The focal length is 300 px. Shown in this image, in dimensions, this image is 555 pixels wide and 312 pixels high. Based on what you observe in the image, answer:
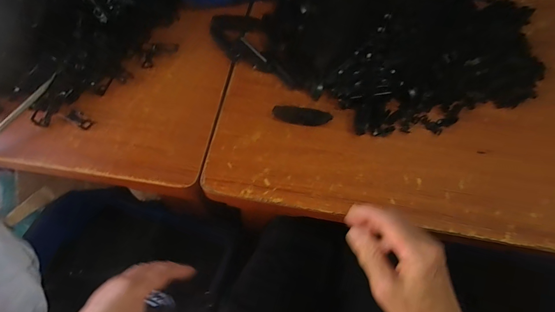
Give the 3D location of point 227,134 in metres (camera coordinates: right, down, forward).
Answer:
(-0.068, -0.030, 0.402)

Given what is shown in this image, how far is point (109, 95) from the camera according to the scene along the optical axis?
1.399ft

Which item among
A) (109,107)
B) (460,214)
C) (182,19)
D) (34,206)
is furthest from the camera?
(34,206)

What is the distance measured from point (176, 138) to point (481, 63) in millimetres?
451

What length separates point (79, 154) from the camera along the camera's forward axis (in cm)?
38.3

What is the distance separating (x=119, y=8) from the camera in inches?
18.06

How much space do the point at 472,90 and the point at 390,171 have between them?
19.1cm

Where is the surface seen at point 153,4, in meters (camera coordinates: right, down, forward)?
(-0.203, -0.248, 0.490)

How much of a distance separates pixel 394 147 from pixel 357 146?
5.2 centimetres

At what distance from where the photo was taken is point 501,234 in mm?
361

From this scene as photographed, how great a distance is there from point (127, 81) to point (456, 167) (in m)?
0.475

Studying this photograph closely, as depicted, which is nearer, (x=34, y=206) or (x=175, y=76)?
(x=175, y=76)

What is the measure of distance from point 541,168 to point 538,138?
1.94 inches

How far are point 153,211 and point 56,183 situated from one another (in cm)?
20.0

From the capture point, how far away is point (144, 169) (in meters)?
0.375

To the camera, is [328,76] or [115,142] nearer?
[115,142]

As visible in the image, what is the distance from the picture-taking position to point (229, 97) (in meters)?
0.434

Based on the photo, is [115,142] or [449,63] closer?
[115,142]

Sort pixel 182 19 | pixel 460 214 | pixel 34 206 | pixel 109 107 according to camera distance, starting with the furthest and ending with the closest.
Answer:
1. pixel 34 206
2. pixel 182 19
3. pixel 109 107
4. pixel 460 214

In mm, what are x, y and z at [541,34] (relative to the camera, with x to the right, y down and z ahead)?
(480, -221, 544)

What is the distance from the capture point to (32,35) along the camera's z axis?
1.313ft

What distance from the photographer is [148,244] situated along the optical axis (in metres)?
0.712

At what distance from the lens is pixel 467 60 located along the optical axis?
444mm
